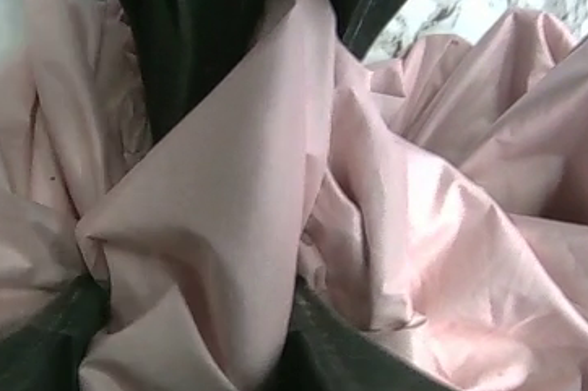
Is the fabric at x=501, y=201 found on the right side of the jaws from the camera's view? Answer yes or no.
Yes.
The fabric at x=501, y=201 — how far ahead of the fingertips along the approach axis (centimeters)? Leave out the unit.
0.8
